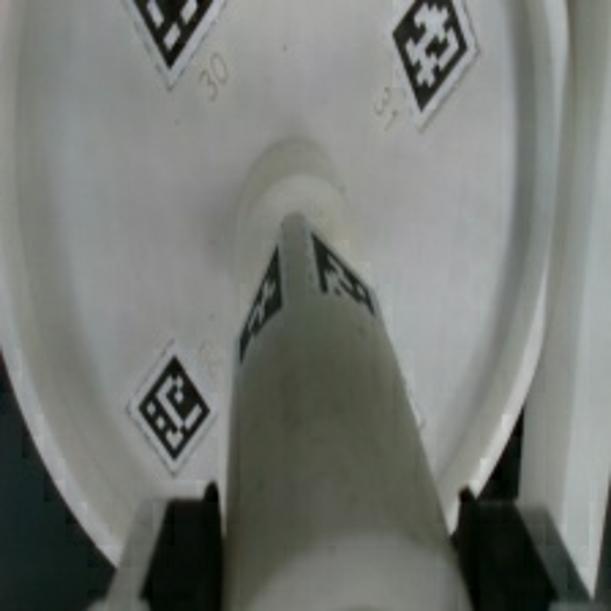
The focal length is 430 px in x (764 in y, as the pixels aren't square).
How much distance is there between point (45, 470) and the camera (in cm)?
17.3

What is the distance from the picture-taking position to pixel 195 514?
0.269 ft

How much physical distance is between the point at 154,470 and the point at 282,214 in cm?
8.3

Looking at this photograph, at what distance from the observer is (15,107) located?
0.14 meters

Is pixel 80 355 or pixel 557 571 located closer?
pixel 557 571

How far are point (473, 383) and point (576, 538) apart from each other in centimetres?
5.2

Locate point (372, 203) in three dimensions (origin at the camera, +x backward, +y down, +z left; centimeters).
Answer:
(-16.4, -2.1, -2.4)

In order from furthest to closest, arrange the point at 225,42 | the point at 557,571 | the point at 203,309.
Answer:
the point at 203,309, the point at 225,42, the point at 557,571

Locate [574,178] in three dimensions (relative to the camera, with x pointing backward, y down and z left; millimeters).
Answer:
(-152, -24, -93)

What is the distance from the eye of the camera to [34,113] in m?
0.14

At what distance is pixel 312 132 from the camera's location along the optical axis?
0.15 metres

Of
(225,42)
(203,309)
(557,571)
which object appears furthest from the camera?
(203,309)

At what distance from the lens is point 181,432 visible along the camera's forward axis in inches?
6.90

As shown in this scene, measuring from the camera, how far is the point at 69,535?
0.595 ft

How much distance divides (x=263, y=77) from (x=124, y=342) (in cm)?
7.7

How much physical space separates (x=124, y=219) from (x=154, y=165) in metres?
0.02

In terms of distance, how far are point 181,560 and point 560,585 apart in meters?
0.06

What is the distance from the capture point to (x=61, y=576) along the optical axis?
18.5cm

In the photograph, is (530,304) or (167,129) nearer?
(167,129)

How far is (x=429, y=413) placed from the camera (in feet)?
0.62

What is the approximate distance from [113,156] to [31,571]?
111 mm

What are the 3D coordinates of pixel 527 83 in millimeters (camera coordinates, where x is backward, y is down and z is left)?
(-156, -44, -79)

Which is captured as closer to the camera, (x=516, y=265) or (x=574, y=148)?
(x=574, y=148)
